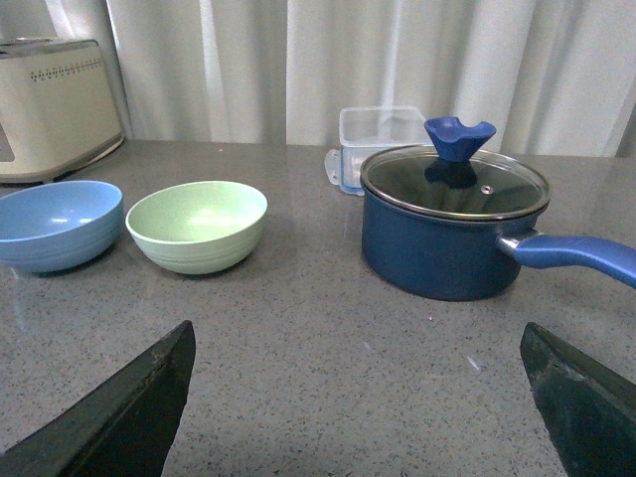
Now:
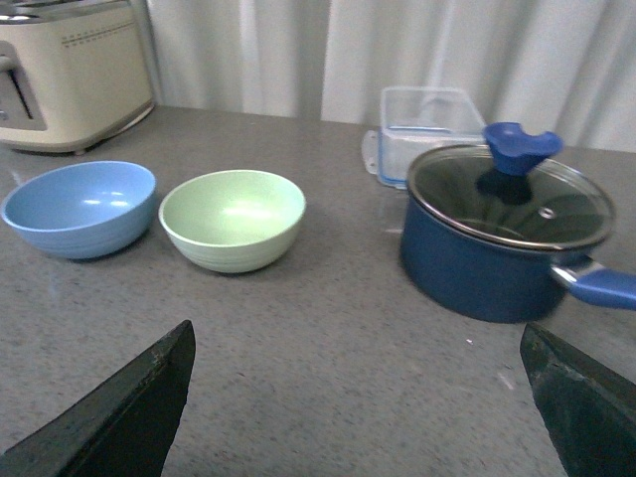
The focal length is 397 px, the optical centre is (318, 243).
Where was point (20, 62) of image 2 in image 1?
out of view
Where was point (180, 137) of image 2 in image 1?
[149, 165]
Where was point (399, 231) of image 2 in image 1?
[361, 230]
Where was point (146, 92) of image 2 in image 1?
[115, 126]
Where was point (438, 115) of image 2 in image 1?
[395, 133]
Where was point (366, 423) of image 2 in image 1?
[332, 396]
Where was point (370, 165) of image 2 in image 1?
[332, 177]
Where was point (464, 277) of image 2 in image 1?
[419, 257]
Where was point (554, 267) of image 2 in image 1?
[499, 238]
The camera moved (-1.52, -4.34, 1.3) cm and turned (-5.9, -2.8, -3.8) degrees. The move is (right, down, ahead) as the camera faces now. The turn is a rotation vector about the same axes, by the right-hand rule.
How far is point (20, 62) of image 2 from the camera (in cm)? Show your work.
In image 1: out of view, so can't triangulate
Depth by eye ≈ 48.5 cm
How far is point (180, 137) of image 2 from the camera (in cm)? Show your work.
In image 1: (149, 165)
Lens distortion: small
With the camera's turn undone = (149, 165) rotated by (5.9, 2.8, 3.8) degrees = (174, 113)
Parallax in y = 113 − 137 = -24 px
Pixels from centre = 113 − 243 = -130 px
Depth = (focal length × move down − pixels from centre × move ahead) / parallax = (397 × (-4.34) − (-130) × 1.3) / (-24) = (-1722.98 − (-169)) / (-24) = -1553.98 / (-24) = 64.7 cm
